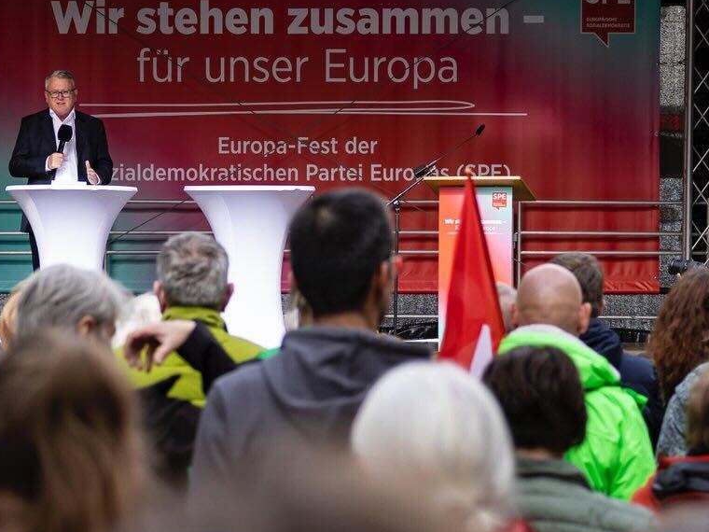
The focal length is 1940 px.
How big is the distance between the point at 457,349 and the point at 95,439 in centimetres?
310

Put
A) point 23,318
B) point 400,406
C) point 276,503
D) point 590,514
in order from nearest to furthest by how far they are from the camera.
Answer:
point 276,503 → point 400,406 → point 590,514 → point 23,318

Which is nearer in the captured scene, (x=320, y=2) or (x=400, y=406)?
(x=400, y=406)

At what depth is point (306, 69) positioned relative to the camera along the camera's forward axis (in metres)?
14.9

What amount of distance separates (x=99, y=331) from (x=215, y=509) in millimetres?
3551

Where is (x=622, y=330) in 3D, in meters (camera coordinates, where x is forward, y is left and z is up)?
(14.84, -2.05, -0.50)

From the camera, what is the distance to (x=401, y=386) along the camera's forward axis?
289 cm

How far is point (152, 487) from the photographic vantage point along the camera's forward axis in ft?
7.80

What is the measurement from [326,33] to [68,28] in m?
1.97

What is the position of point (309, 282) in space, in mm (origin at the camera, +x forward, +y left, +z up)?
(4110, 96, -35)

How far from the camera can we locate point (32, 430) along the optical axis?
2.41 metres

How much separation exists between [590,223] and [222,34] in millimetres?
3175

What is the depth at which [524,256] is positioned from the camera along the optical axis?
15.1m

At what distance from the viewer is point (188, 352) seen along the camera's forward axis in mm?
4603

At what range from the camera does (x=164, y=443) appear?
4.48 meters

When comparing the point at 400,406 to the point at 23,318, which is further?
the point at 23,318

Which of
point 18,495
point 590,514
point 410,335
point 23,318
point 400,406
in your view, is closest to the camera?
point 18,495

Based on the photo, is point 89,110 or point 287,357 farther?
point 89,110

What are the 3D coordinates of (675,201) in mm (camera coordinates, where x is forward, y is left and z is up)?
(15074, -2480, 497)

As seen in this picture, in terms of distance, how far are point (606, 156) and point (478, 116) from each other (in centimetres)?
104

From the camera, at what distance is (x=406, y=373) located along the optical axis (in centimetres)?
292

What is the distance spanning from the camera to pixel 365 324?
412 centimetres

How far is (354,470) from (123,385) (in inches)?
65.4
